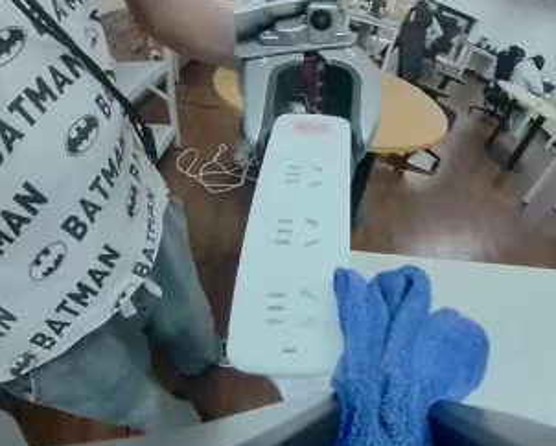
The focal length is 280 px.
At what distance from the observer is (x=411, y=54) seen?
1674 millimetres

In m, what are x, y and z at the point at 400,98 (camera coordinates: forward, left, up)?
(1.109, -0.503, 0.571)

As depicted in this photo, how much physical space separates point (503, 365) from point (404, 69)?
78.39 inches

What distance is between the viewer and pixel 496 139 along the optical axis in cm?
278.6

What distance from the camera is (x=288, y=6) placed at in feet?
0.692

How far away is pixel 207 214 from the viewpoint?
161.8cm

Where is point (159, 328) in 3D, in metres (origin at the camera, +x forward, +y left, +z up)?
(0.504, 0.225, -0.183)

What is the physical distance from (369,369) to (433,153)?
2.533 meters

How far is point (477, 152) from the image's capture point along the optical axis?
8.198ft

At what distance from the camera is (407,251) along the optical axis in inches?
60.01

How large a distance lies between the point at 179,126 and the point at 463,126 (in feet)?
10.429

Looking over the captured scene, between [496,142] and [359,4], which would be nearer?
[496,142]

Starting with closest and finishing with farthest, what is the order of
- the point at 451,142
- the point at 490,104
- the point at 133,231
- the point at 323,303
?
the point at 323,303 < the point at 133,231 < the point at 451,142 < the point at 490,104

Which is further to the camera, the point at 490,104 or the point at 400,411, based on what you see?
the point at 490,104

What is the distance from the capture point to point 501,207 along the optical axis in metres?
1.853

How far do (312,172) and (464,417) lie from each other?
5.77 inches

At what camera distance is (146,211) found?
1.134ft

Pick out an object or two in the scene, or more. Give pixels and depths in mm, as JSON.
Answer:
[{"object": "cloth", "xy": [385, 400], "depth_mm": 79}, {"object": "power strip", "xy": [291, 242], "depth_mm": 140}]
